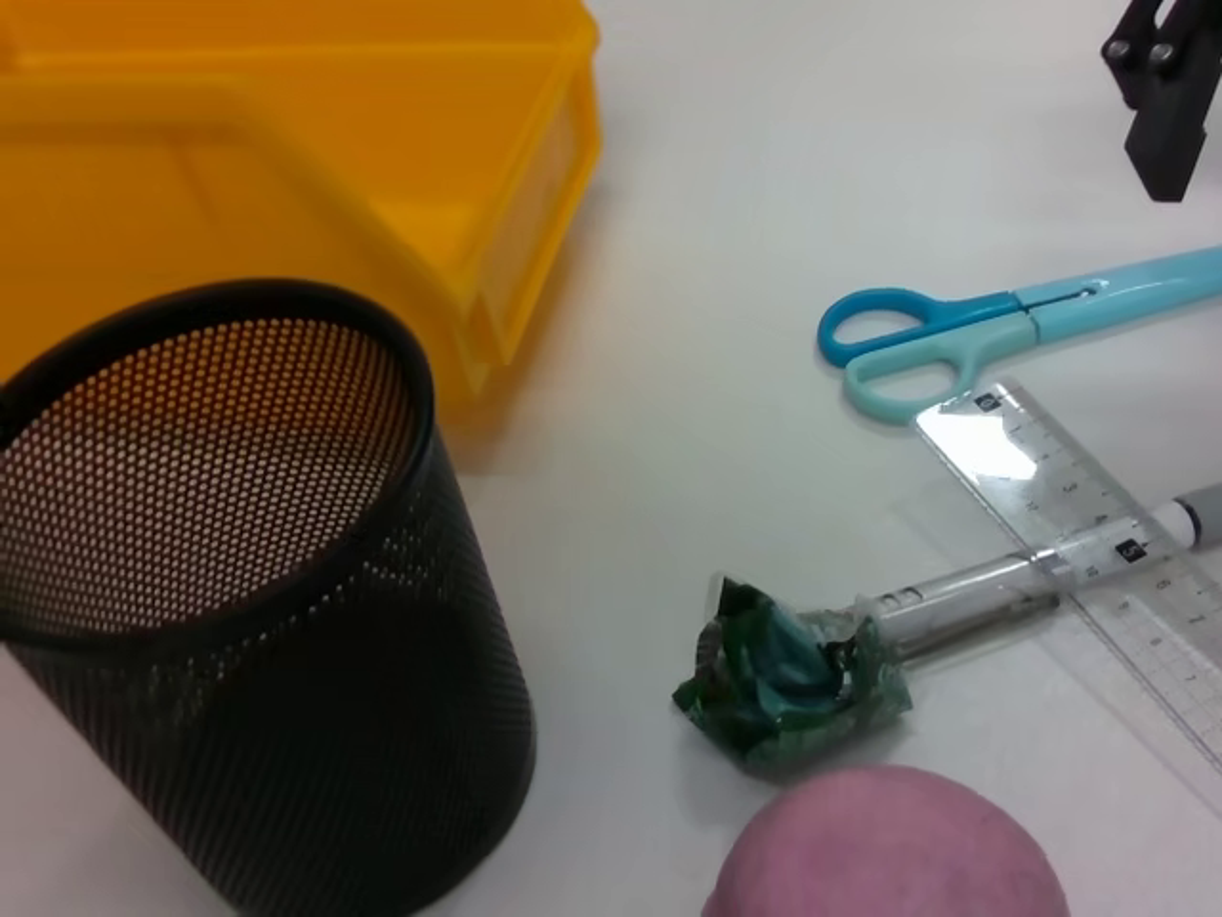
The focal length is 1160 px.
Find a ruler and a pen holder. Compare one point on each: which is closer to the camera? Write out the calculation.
Ruler: at (1135, 583), depth ≈ 26.4 cm
Pen holder: at (249, 597), depth ≈ 16.5 cm
Comparison: 16.5 < 26.4
Answer: pen holder
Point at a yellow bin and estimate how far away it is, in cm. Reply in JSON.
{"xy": [396, 151], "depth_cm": 39.5}
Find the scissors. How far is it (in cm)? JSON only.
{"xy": [974, 333], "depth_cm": 32.2}
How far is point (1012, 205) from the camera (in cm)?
37.0
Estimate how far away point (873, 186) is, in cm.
38.8
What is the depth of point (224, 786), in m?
0.196
